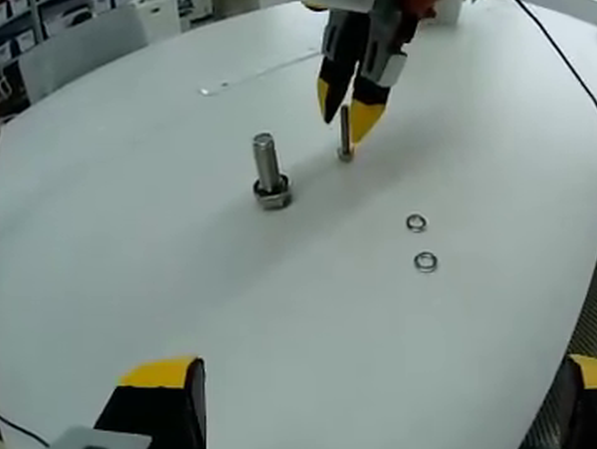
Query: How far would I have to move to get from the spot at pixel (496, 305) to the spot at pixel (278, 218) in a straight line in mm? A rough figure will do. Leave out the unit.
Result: 192
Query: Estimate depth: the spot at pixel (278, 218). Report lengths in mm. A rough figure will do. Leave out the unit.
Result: 308
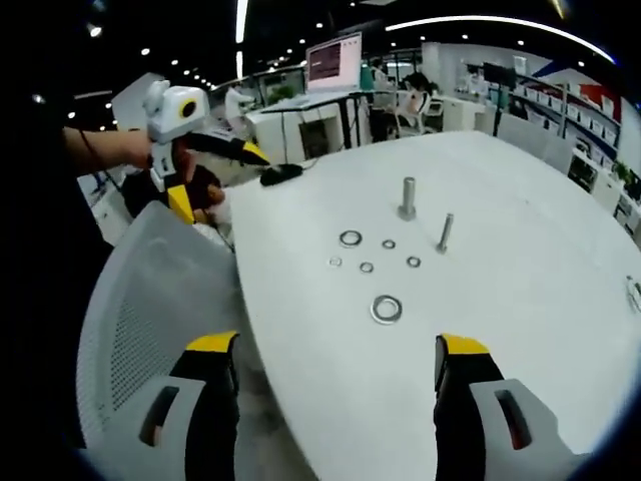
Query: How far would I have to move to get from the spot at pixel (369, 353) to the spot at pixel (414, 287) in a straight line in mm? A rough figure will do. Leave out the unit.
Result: 96
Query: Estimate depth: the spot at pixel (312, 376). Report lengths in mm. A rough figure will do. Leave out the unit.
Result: 177
